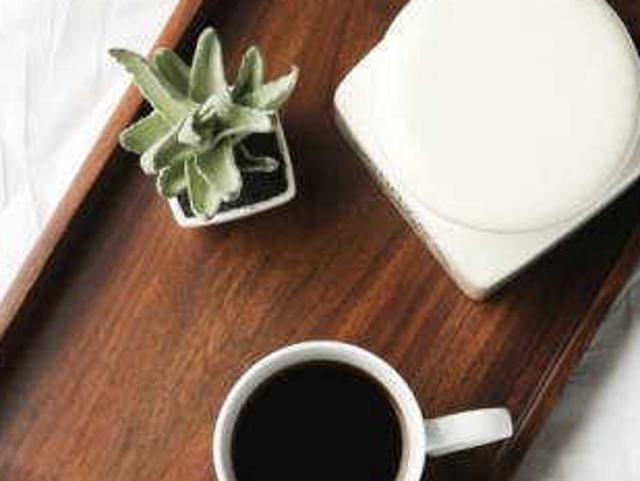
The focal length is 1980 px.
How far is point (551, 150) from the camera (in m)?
0.760
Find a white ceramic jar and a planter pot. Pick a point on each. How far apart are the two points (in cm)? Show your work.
White ceramic jar: at (502, 112), depth: about 76.2 cm
Planter pot: at (251, 185), depth: about 82.4 cm
Difference across the image: about 9.9 cm
Depth difference = 82.4 - 76.2 = 6.2 cm
Straight-line distance = sqrt(difference across the image^2 + depth difference^2) = sqrt(9.9^2 + 6.2^2) = 11.7 cm
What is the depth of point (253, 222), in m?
0.851
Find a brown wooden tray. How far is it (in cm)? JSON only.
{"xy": [214, 301], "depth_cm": 85.1}
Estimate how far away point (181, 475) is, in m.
0.849
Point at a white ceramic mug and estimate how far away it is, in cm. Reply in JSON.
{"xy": [411, 436], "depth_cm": 79.6}
